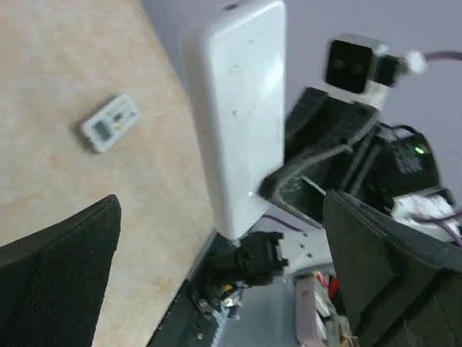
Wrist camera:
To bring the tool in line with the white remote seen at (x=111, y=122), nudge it left.
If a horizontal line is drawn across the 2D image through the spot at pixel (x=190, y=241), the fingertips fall above it.
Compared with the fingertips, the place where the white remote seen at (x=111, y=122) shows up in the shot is higher.
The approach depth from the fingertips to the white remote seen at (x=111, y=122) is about 29.6cm.
